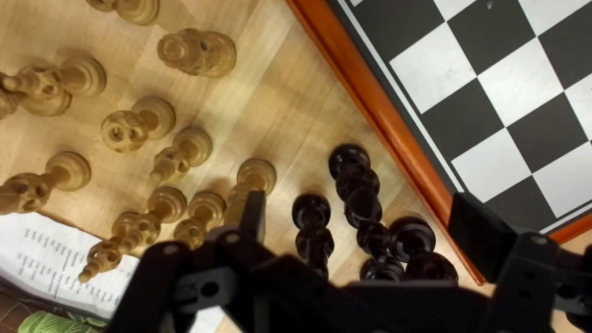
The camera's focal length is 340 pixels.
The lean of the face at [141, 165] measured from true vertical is 90 deg.
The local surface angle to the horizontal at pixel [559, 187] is 0 deg.
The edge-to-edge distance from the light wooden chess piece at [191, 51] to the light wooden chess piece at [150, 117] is 3.8 centimeters.
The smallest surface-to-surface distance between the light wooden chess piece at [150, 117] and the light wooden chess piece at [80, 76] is 2.4 centimeters.
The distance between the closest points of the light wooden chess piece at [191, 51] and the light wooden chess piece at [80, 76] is 7.2 centimeters.
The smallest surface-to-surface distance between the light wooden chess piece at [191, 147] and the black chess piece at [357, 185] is 8.6 centimeters.
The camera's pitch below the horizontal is 73 deg.
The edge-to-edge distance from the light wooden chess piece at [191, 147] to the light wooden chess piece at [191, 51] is 3.9 centimeters.
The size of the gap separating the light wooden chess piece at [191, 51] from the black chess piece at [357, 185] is 9.0 centimeters.
